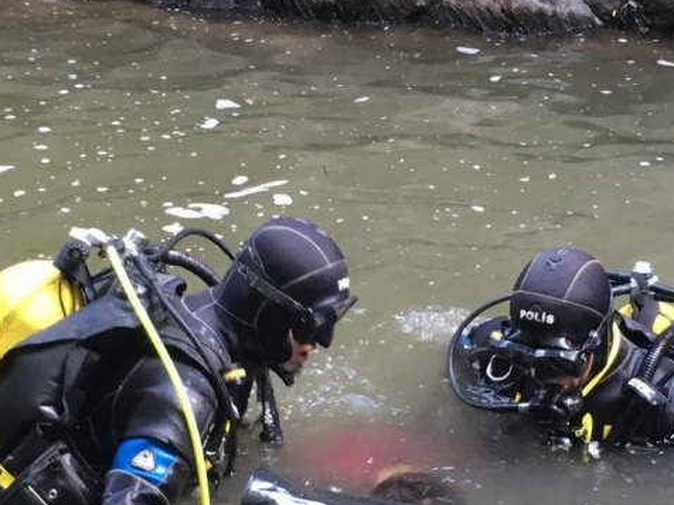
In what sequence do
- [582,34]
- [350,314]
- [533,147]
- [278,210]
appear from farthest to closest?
[582,34], [533,147], [278,210], [350,314]

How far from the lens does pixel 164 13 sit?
33.1 ft

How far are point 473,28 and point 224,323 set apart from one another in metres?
7.53

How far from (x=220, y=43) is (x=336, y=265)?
648 cm

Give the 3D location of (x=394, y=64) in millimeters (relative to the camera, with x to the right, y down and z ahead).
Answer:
(518, -1700, 8427)

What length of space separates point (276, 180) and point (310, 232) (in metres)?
2.87

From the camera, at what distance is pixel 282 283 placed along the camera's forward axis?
2852mm

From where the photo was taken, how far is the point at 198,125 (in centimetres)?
670

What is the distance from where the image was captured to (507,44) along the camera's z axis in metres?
9.17

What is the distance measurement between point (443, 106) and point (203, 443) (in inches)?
198

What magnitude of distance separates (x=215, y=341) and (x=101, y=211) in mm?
2674

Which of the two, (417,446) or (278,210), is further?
(278,210)

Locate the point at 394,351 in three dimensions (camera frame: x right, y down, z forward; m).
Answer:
(0.26, 0.45, 4.26)

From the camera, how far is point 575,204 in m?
5.55

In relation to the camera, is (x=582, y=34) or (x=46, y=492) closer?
(x=46, y=492)

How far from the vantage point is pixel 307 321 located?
285cm

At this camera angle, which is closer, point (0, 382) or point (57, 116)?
point (0, 382)

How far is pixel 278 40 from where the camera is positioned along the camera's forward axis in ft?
30.1

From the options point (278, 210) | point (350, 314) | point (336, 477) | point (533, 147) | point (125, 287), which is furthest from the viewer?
point (533, 147)

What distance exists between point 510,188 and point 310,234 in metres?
3.07

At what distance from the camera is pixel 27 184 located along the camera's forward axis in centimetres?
561

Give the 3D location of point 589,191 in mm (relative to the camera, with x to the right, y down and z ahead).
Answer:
(1557, -375, 5724)

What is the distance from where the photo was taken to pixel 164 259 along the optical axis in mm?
3182
